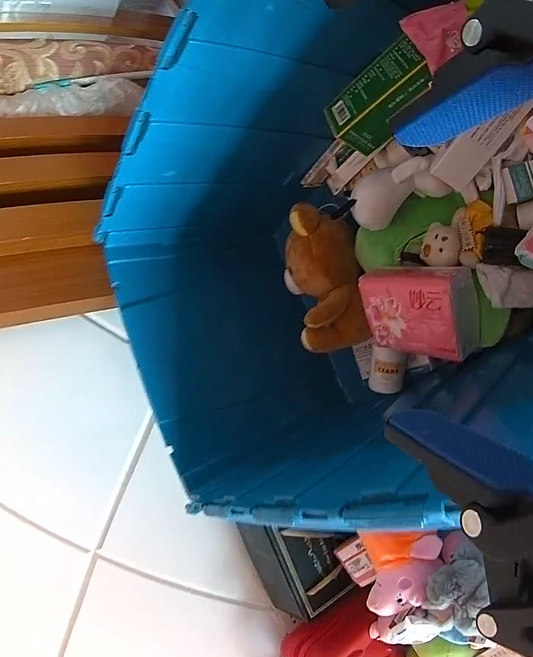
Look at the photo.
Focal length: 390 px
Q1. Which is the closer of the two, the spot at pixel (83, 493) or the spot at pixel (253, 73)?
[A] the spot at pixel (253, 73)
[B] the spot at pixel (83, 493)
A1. A

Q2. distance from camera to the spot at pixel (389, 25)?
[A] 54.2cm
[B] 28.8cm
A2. B

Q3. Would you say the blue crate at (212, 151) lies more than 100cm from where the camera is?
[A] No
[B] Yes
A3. A

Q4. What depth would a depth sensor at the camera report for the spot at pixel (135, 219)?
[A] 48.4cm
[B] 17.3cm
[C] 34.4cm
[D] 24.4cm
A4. A

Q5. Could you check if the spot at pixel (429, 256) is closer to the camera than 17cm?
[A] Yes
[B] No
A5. B

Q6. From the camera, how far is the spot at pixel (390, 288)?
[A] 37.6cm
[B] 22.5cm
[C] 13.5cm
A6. A

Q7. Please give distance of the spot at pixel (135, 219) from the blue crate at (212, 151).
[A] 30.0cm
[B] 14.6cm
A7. B

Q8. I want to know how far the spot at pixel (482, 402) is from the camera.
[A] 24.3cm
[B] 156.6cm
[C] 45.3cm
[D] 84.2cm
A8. A

